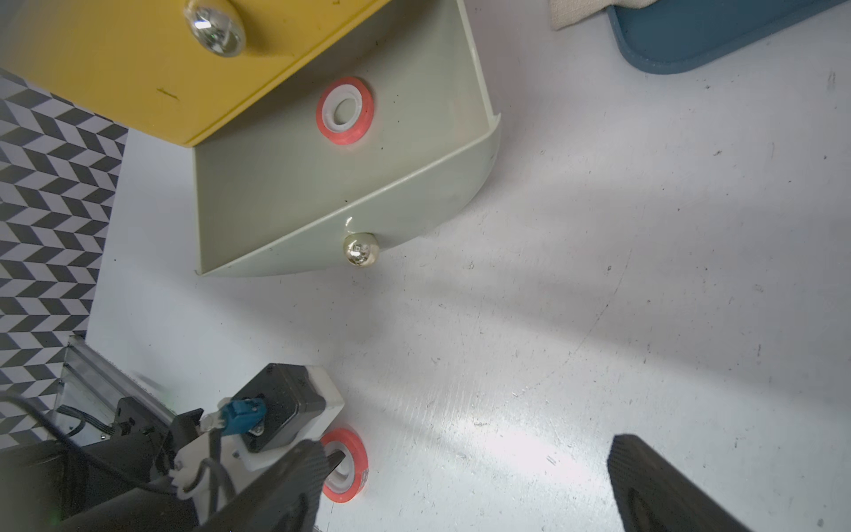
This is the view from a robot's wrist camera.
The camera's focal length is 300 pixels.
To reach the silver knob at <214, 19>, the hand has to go left.
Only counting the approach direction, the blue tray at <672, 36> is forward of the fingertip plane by 0.168 m.
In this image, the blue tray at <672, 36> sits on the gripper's right.
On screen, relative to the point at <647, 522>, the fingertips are higher.
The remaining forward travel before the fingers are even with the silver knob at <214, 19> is 0.101 m.
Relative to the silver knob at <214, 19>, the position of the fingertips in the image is lower.
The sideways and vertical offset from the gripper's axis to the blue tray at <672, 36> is 0.136 m to the right and 0.131 m up.
